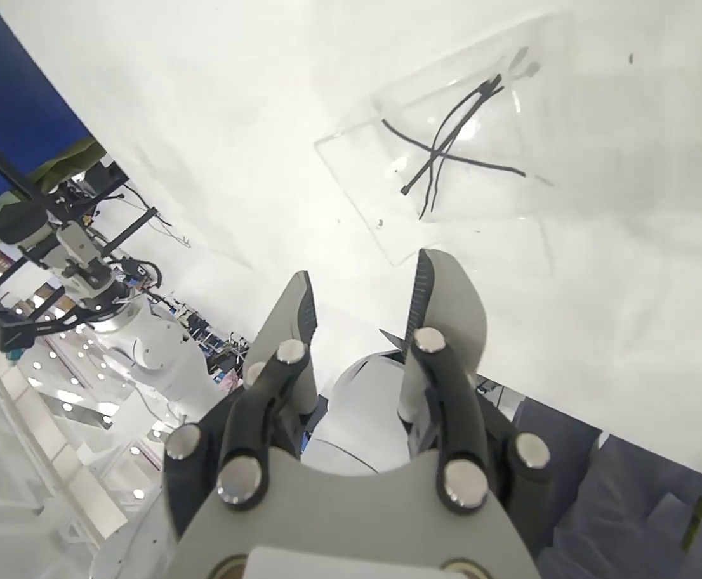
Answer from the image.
Relative to the camera, the spot at pixel (350, 54) sits at a depth of 13.7 cm.
Along the camera's viewing axis, the spot at pixel (138, 84) is 25.0 cm out.
Checking the spot at pixel (576, 294) against the spot at pixel (92, 388), the farther from the camera turns out to be the spot at pixel (92, 388).
From the lens, the spot at pixel (456, 217) is about 18.0 cm away.
